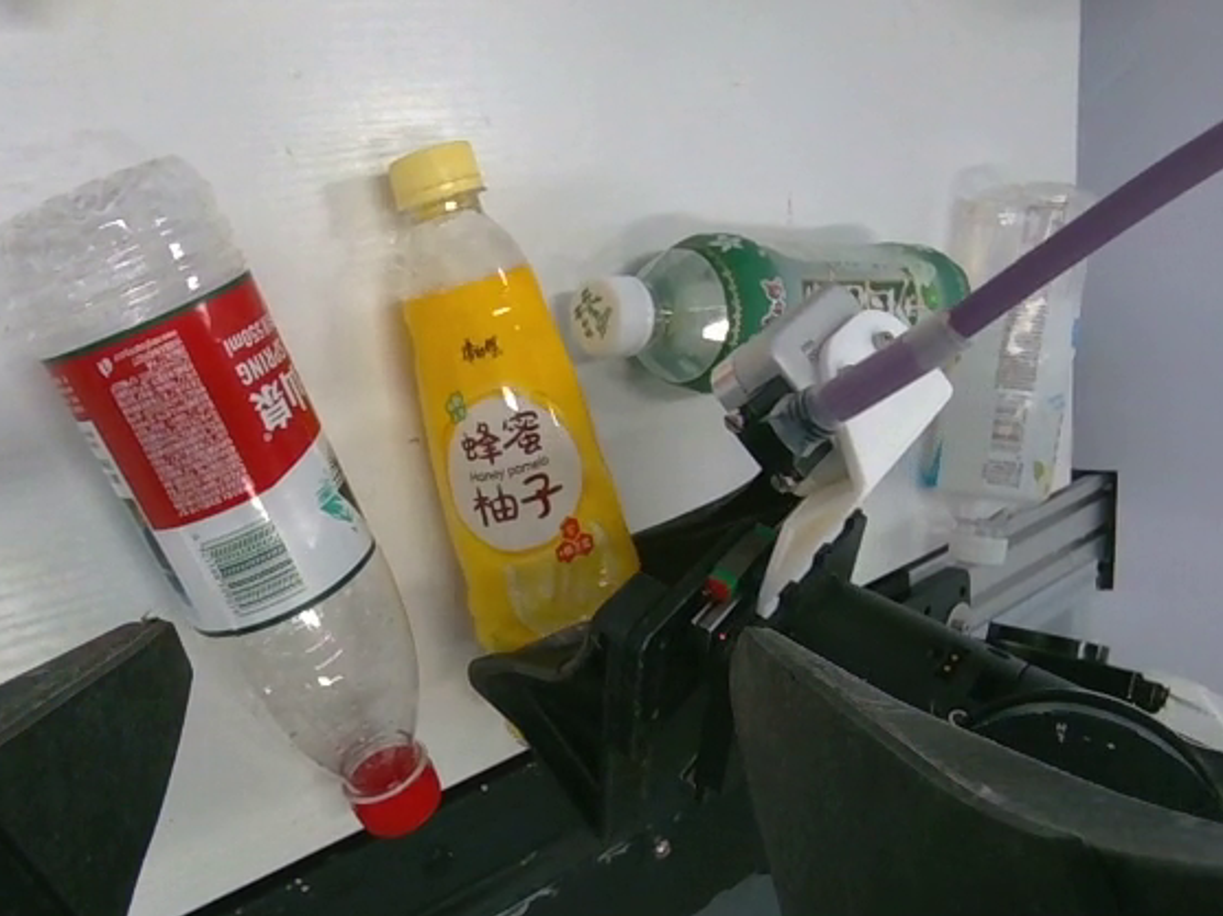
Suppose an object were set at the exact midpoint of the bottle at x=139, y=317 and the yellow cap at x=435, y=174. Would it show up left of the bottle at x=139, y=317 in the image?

No.

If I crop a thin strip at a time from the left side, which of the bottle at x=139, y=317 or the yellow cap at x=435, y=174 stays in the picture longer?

The yellow cap.

